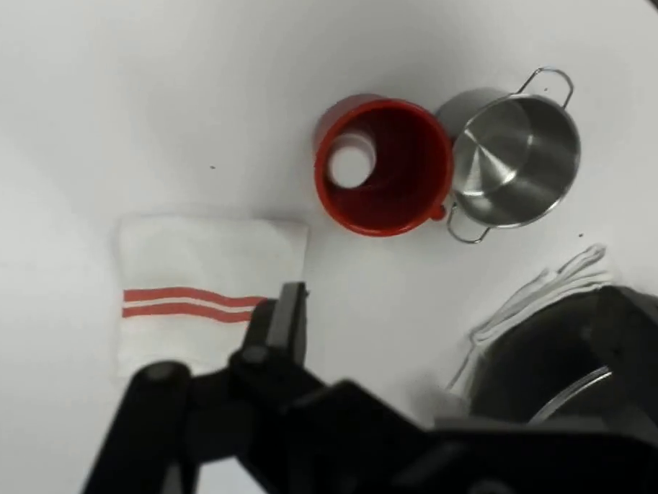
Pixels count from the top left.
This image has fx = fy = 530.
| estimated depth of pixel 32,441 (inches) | 19 |
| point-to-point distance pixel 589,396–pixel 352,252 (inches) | 8 |
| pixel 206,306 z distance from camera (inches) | 18 |
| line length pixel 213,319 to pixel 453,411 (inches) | 10 |
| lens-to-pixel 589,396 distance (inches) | 15 |
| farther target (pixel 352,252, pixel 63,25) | pixel 352,252 |
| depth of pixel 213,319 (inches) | 18 |
